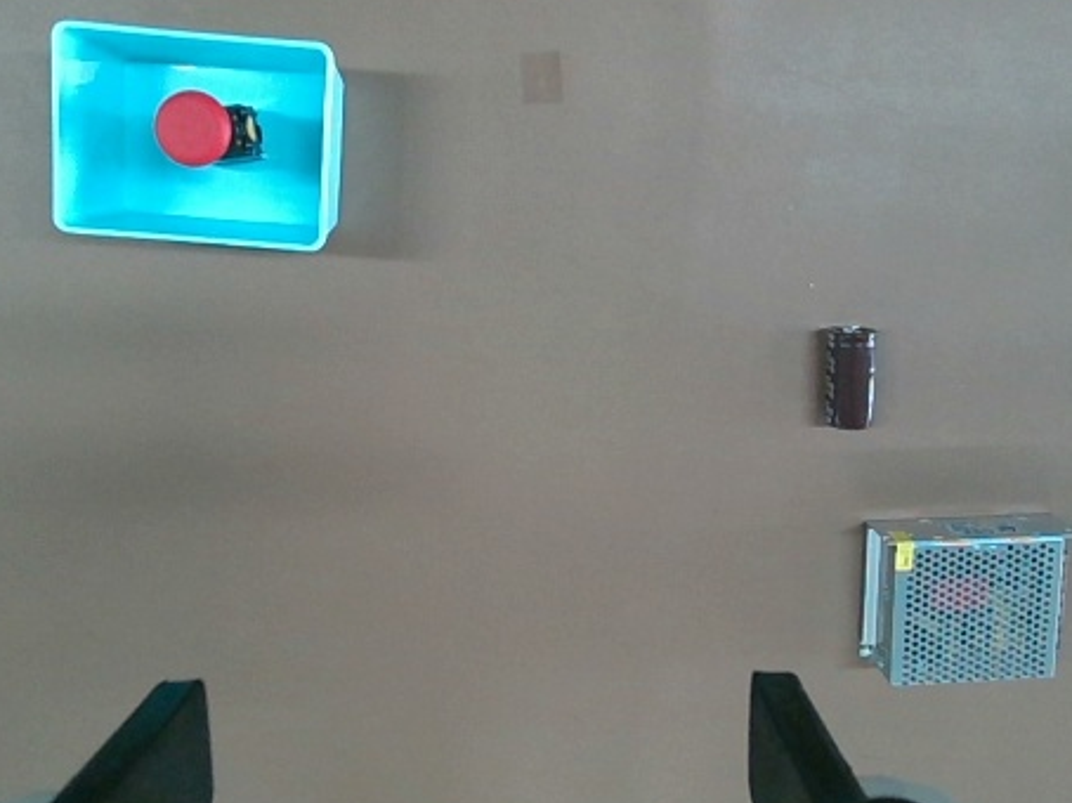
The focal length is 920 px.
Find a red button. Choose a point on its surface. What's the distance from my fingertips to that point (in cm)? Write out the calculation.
Where the fingertips would meet: pixel (485, 698), depth ≈ 16.4 cm
Red button: pixel (192, 123), depth ≈ 47.1 cm
Forward = object depth − fingertip depth = 47.1 − 16.4 = 30.7 cm
Right of the fingertips ≈ -17.1 cm
Down from the fingertips ≈ -18.0 cm
Total distance = √(forward² + right² + down²) = √(30.7² + (-17.1)² + (-18.0)²) = 39.5 cm
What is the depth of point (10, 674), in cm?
60.6
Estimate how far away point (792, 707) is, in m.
0.13
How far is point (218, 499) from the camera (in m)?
0.59
